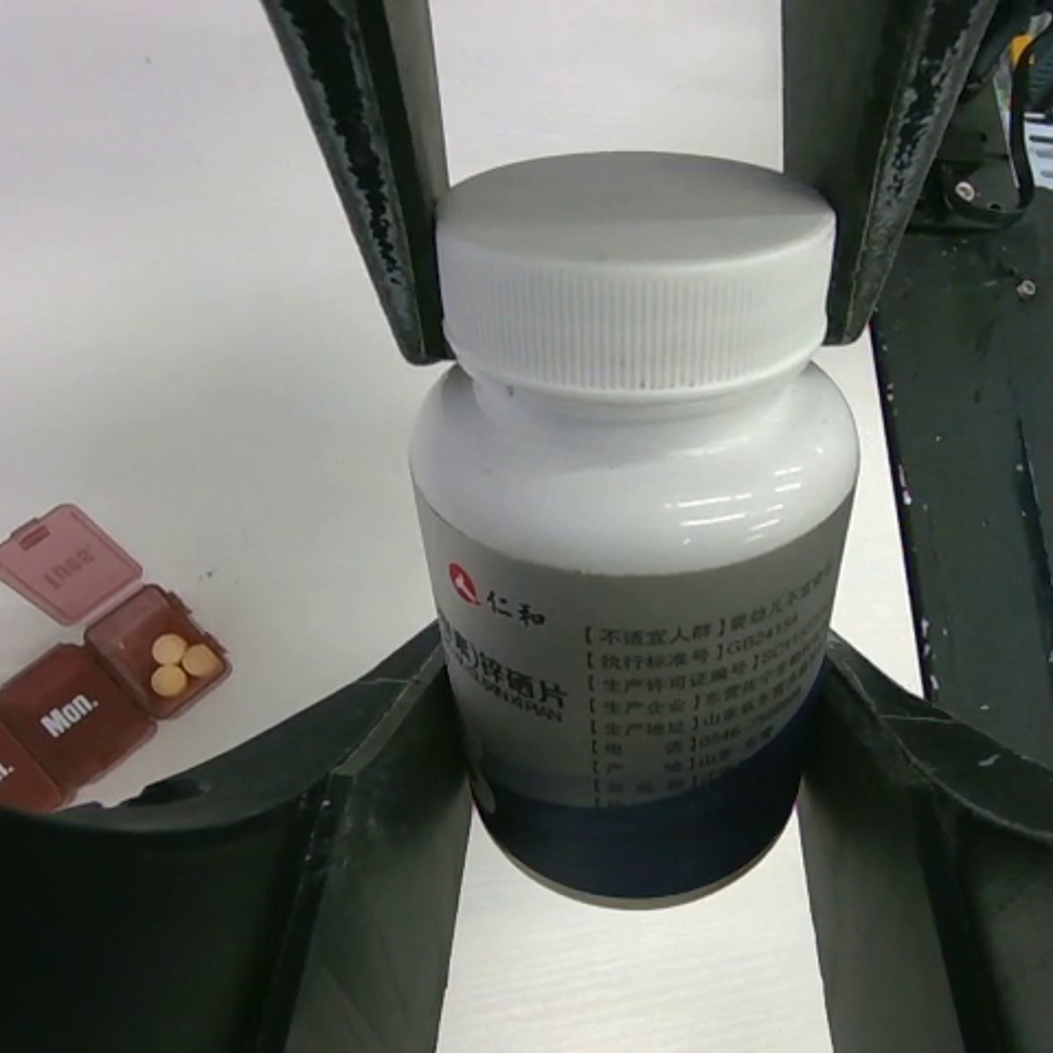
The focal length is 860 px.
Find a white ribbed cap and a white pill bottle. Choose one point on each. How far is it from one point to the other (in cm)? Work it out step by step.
White ribbed cap: at (604, 275), depth ≈ 6.7 cm
White pill bottle: at (639, 450), depth ≈ 7.6 cm
Difference across the image ≈ 1.3 cm
Depth difference = 7.6 − 6.7 = 0.9 cm
Distance = √(difference across the image² + depth difference²) = √(1.3² + 0.9²) = 1.6 cm
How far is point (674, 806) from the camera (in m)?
0.099
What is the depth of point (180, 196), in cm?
32.8
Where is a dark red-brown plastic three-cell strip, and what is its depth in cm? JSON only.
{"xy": [77, 711], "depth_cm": 25.7}
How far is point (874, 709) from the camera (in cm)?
9.9
